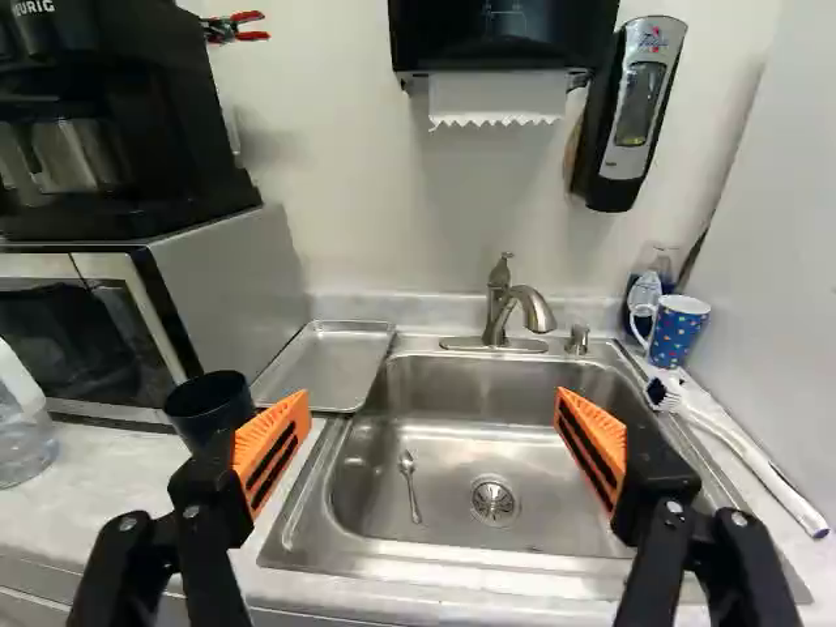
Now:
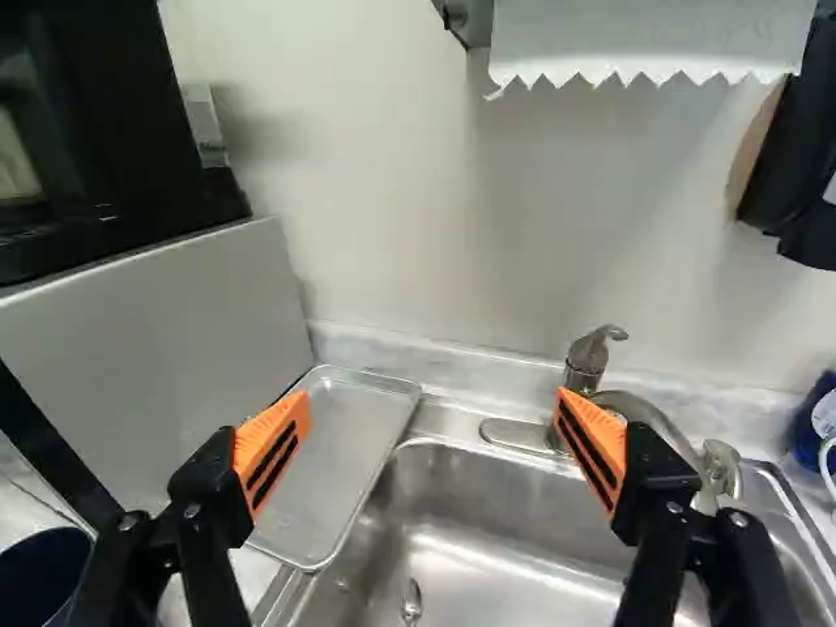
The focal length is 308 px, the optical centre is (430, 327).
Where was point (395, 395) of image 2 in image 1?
[375, 334]
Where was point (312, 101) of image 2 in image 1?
[304, 122]
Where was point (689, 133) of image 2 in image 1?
[537, 144]
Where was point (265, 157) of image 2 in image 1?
[264, 161]
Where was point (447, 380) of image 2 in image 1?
[412, 319]
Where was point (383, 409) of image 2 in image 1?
[367, 345]
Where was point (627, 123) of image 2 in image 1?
[505, 138]
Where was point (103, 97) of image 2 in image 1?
[191, 121]
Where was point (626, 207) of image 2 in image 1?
[511, 187]
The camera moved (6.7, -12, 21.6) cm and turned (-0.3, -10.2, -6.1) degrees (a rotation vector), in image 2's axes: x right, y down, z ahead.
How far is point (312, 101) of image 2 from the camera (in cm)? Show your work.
Same point in image 1: (304, 122)
Lens distortion: small
With the camera's turn undone = (304, 122) rotated by (0.3, 10.2, 6.1) degrees = (385, 121)
Disparity in x = 385 - 312 = 73 px
Pixels from centre = 385 - 430 = -45 px
Depth = (focal length * move right - pixels from centre * move ahead) / disparity = (308 * 6.7 - (-45) * 21.6) / 73 = (2063.6 - (-972)) / 73 = 3035.6 / 73 = 41.6 cm
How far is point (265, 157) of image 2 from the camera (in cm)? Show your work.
Same point in image 1: (264, 161)
Lens distortion: small
With the camera's turn undone = (264, 161) rotated by (0.3, 10.2, 6.1) degrees = (346, 158)
Disparity in x = 346 - 265 = 81 px
Pixels from centre = 346 - 430 = -84 px
Depth = (focal length * move right - pixels from centre * move ahead) / disparity = (308 * 6.7 - (-84) * 21.6) / 81 = (2063.6 - (-1814.4)) / 81 = 3878 / 81 = 47.9 cm
